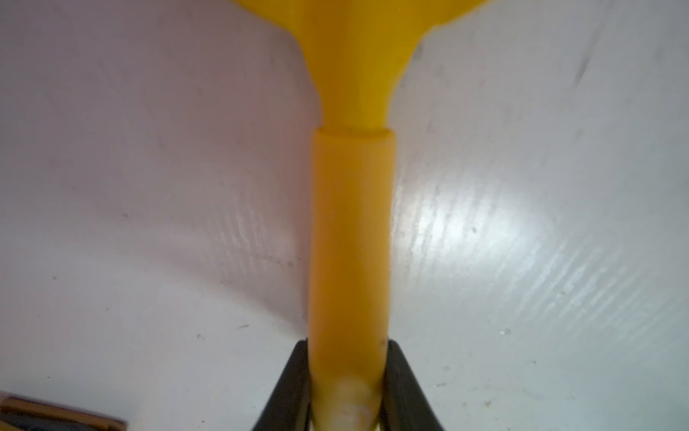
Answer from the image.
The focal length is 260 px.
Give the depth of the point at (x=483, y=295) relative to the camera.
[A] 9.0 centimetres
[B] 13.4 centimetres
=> A
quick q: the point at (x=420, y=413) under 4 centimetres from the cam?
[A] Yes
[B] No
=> B
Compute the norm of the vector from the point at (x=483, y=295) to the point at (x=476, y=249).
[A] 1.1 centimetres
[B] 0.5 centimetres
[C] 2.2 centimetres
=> C
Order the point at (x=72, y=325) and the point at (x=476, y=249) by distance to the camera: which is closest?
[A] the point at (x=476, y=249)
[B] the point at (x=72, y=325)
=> A
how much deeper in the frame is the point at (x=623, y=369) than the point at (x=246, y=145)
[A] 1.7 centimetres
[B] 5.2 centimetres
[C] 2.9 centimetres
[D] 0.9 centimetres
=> B
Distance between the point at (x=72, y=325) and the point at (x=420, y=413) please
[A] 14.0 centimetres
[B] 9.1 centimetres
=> A
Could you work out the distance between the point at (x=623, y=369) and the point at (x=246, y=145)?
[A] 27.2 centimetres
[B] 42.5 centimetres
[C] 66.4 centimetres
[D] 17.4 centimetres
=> D
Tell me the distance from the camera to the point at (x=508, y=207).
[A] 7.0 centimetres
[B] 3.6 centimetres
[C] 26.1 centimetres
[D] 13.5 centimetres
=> A
